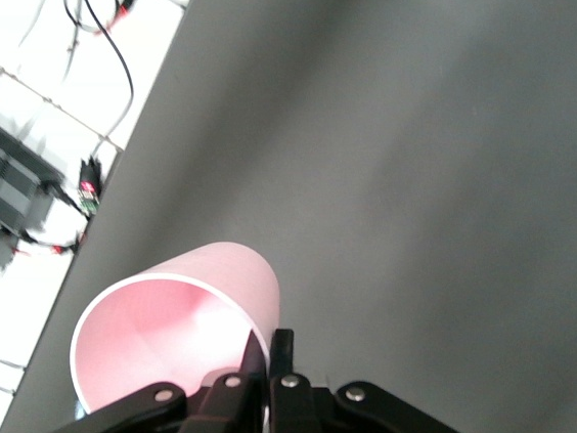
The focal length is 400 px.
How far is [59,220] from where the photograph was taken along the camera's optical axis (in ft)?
2.201

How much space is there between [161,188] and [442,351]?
0.495m

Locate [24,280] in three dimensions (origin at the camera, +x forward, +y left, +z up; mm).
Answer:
(718, 484, -118)

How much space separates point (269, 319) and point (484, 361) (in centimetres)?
54.0

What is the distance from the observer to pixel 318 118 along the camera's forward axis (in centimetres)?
54.5

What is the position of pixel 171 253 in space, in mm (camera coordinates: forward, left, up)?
(644, 191, -60)

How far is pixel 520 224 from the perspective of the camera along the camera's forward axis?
521 millimetres

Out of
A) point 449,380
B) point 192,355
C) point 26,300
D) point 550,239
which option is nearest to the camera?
point 192,355

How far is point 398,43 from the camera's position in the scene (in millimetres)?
502

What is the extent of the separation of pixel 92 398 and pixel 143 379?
0.025 m

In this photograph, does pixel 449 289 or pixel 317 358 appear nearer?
pixel 449 289

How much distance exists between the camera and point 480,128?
50.4cm

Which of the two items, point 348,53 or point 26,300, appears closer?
point 348,53

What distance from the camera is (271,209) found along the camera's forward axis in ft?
1.938

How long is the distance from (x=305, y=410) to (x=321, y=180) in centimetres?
47.6

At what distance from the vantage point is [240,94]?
1.840 feet

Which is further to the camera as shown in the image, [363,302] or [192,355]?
[363,302]

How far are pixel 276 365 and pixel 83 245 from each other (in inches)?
25.49

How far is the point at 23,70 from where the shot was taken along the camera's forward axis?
2.075ft

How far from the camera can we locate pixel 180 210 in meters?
0.624

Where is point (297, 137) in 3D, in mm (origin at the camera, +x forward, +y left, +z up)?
(558, -12, 111)

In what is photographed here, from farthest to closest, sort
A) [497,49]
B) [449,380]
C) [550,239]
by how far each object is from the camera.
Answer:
[449,380] > [550,239] > [497,49]

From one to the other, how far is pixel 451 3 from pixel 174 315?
490 mm
